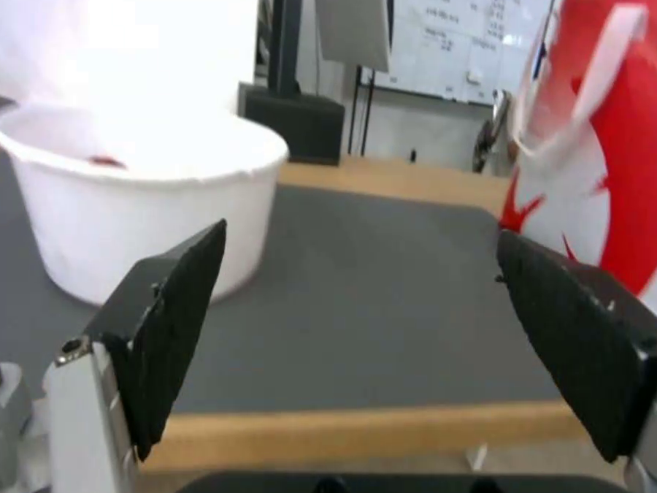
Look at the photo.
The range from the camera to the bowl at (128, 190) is 9.5 in.
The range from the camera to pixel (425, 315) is 13.8 in.
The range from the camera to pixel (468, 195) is 29.5 in.
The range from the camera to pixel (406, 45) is 114.2 in.
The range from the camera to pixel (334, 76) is 116.7 in.
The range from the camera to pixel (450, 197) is 27.6 in.
